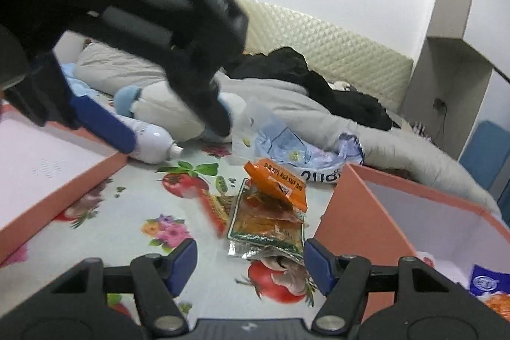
Someone behind the camera has a finger on the orange packet @ (271, 178). Should I tell them to slide it left or right to reach the white bottle @ (156, 146)?
1: left
2: right
1: left

A vertical line sweeps across the photo from left to right. Which does it reach last, the white bottle @ (156, 146) or the orange packet @ (271, 178)?
1: the orange packet
2: the white bottle
1: the orange packet

